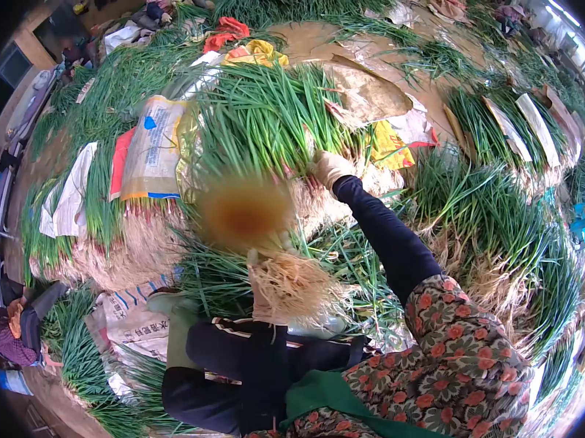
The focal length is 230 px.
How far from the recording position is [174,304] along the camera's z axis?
67.5 cm

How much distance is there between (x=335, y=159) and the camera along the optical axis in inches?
18.69

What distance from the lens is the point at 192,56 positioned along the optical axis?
1196mm

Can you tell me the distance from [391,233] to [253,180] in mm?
407

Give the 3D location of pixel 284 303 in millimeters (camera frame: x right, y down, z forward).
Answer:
(-12, 131, 330)

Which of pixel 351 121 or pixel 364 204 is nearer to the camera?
pixel 364 204

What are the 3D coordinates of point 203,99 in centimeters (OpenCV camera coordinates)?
(-33.1, -43.7, 69.2)

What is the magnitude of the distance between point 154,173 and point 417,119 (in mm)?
1148

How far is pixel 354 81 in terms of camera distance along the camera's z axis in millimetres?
720

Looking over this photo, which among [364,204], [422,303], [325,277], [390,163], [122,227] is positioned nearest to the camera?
[422,303]

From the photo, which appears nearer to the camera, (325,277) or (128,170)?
(325,277)

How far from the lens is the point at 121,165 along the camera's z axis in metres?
0.650

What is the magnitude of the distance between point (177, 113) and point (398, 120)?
96.6 centimetres

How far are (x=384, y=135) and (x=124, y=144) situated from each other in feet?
3.402

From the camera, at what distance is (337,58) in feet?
2.726

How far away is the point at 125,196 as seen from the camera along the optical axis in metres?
0.537

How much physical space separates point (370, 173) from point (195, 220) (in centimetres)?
55.8

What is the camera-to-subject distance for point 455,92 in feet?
3.141

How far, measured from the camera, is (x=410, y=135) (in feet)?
2.931

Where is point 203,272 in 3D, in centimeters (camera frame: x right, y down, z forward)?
(-29.8, 17.8, 69.2)

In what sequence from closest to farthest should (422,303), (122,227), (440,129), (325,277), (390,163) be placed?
(422,303) → (325,277) → (122,227) → (390,163) → (440,129)

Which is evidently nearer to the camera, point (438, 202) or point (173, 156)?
point (173, 156)

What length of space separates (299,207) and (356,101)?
1.403 ft
